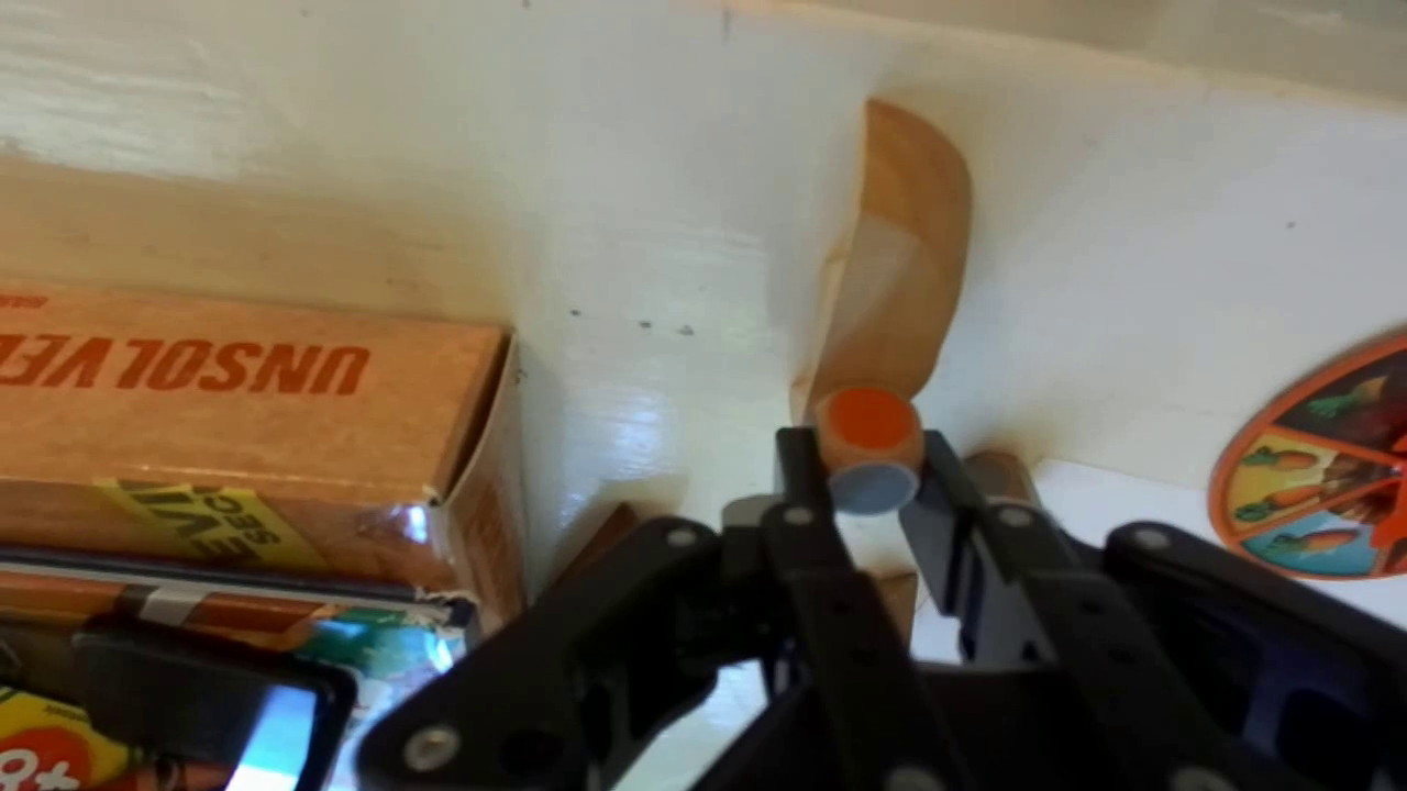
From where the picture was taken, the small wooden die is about fifteen centimetres away.
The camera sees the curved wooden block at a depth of fourteen centimetres.
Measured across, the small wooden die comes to two centimetres.
